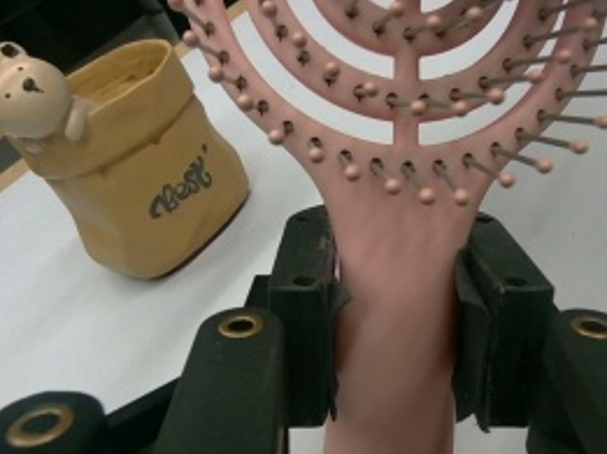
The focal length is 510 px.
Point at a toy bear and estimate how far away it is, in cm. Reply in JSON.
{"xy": [31, 110], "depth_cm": 17.0}
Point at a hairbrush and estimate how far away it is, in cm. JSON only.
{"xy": [401, 185], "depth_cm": 9.0}
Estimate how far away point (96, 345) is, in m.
0.220
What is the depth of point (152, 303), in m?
0.227
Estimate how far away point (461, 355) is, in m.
0.092
